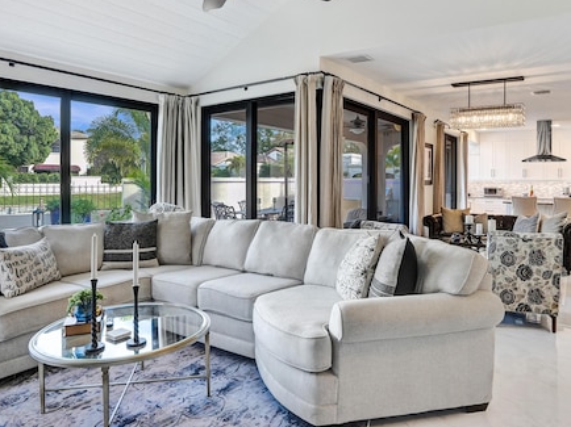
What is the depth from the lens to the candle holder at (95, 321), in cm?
217.0
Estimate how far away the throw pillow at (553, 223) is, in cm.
534.0
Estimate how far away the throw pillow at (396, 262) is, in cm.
243.6
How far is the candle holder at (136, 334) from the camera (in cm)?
224.4
